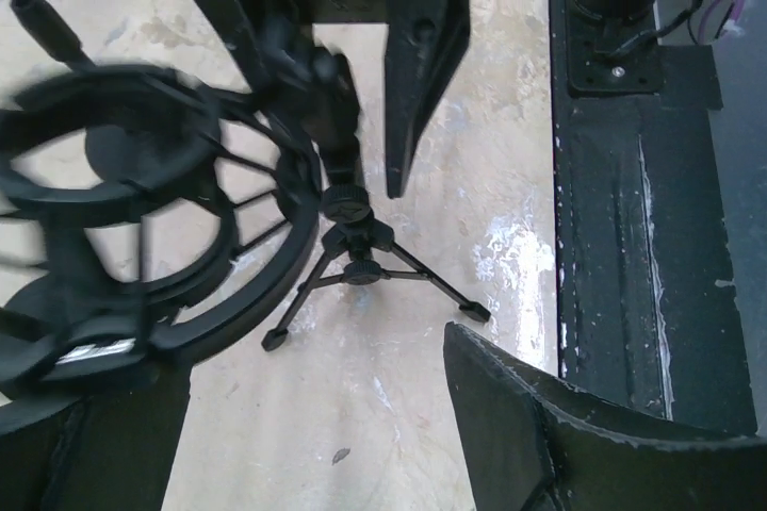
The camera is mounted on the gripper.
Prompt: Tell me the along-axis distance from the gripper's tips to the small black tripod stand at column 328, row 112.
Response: 0.078 m ahead.

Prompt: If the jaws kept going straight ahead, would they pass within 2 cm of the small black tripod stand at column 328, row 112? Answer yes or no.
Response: No

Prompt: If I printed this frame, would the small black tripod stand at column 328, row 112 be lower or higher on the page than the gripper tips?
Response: The small black tripod stand at column 328, row 112 is higher in the frame.

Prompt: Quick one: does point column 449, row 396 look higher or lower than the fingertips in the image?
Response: Point column 449, row 396 is lower in the image.

